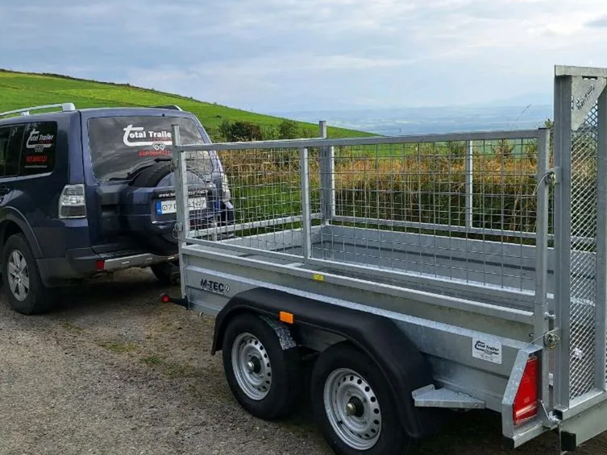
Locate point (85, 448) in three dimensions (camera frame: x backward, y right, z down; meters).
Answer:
(-3.98, -1.28, 1.30)

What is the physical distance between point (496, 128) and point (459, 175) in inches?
15.7

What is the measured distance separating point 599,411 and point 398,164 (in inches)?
63.4

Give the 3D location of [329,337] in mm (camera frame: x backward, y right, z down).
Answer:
(-3867, 142, 618)

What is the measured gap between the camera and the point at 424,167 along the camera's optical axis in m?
3.78

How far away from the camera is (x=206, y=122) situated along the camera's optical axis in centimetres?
3653

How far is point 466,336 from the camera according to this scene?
3.23 meters

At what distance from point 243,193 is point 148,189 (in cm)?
147

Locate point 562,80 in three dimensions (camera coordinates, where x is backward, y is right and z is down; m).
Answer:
(-2.82, 1.03, -0.59)

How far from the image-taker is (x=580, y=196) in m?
2.98

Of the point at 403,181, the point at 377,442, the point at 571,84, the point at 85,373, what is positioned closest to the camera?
the point at 571,84

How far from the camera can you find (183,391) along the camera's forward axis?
4825 mm

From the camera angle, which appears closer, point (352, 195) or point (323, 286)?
point (323, 286)

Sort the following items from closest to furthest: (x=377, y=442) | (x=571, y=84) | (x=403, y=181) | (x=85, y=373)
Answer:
(x=571, y=84), (x=377, y=442), (x=403, y=181), (x=85, y=373)

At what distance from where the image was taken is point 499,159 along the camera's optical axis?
11.9 ft

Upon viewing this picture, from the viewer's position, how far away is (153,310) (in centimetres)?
697

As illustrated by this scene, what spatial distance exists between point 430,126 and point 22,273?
4340 mm

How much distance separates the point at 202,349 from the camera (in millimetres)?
5775

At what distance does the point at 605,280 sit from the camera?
10.4ft

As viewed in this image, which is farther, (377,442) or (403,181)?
(403,181)

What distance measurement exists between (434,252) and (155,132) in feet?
11.7

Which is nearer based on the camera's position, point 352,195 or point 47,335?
point 352,195

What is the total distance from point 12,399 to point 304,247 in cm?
240
